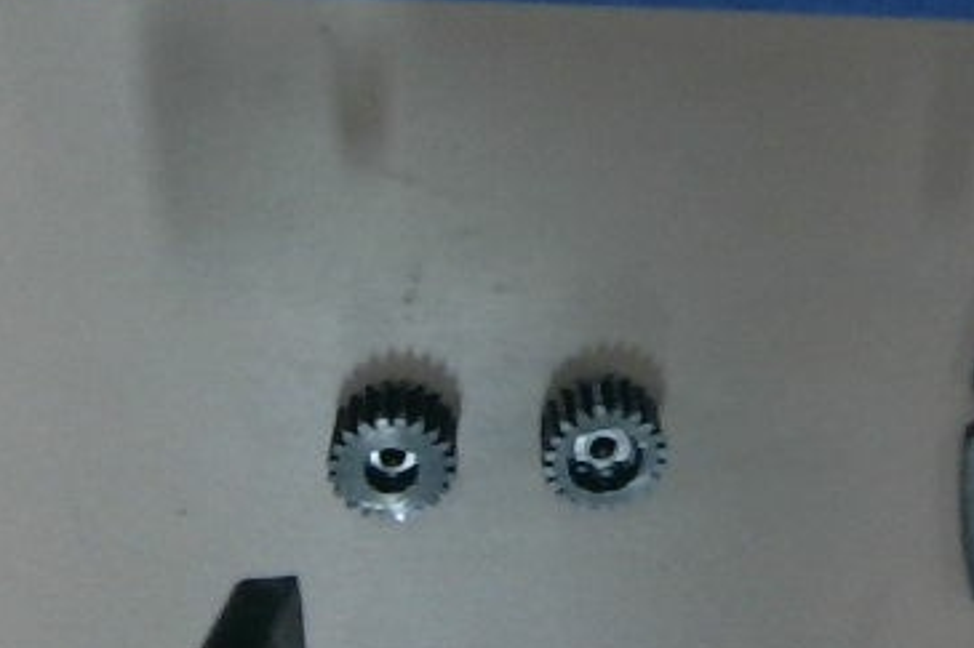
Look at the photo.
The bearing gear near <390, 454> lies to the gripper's left.
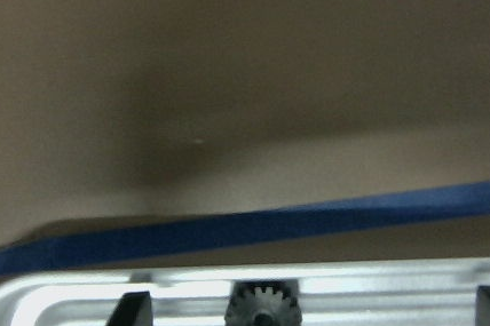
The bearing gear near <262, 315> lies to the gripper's left.
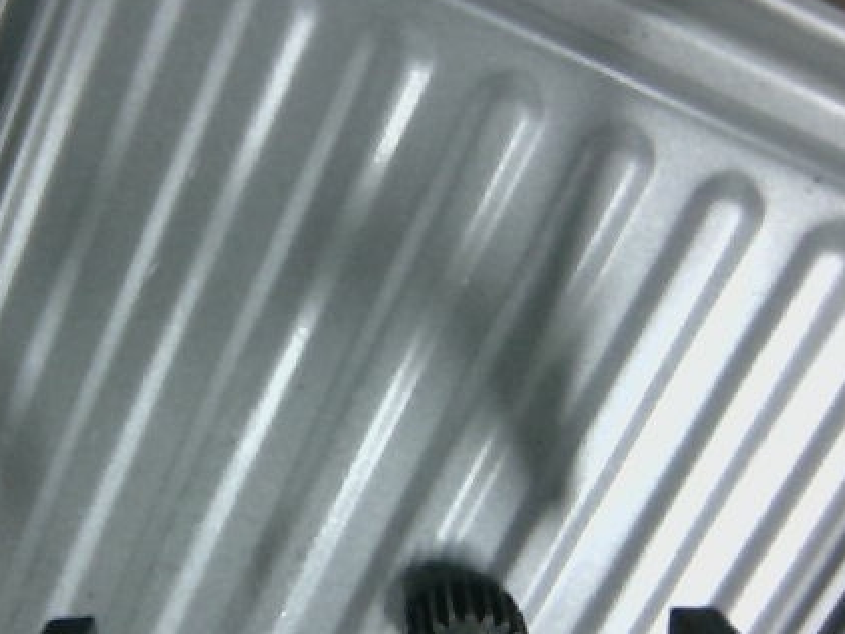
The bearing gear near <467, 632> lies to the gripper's right.
